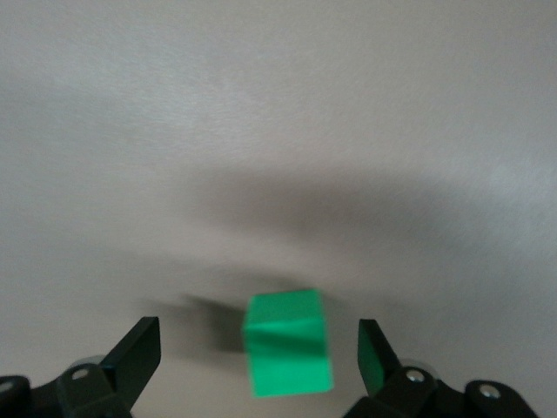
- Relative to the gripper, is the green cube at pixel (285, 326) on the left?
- No.
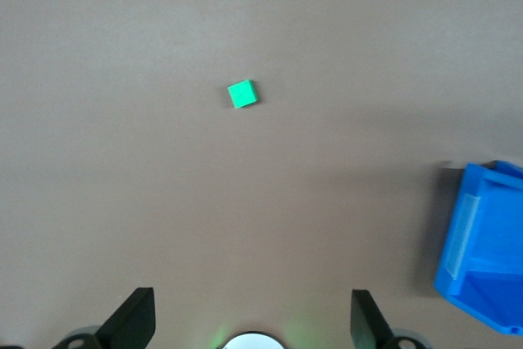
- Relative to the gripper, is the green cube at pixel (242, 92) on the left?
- Yes.
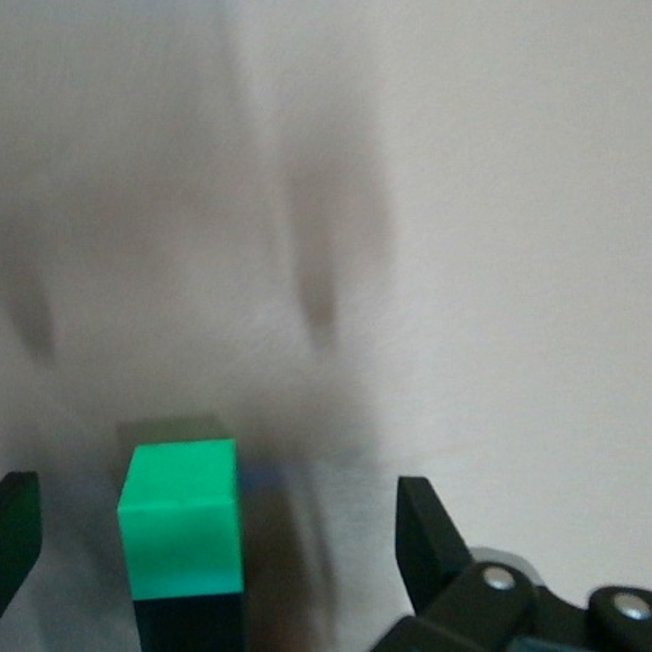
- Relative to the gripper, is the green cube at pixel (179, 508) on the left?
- Yes.
